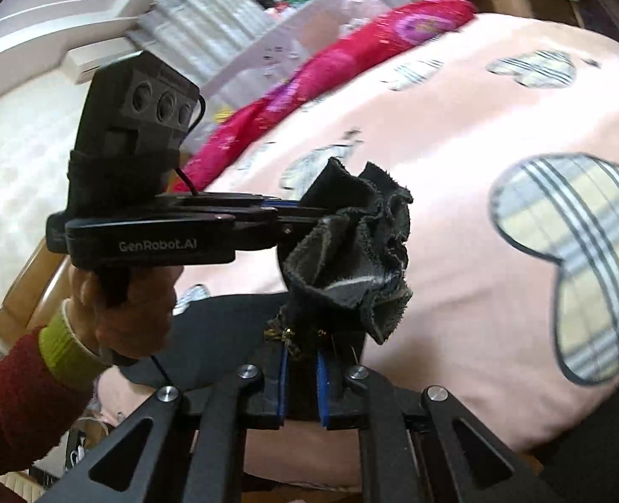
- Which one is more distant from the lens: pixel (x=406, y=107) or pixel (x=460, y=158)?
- Pixel (x=406, y=107)
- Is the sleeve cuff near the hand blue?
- No, the cuff is yellow-green.
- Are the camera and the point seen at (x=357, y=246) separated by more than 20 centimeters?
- No
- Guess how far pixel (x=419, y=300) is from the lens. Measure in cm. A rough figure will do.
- Approx. 19 centimeters
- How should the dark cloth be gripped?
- Pinch a bunched fold firmly between the jaws so the soft fabric doesn't slip out.
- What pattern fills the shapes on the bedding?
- The shapes are filled with a plaid pattern of crossing stripes.
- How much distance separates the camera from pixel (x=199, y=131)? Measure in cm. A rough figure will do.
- Approx. 181 centimeters
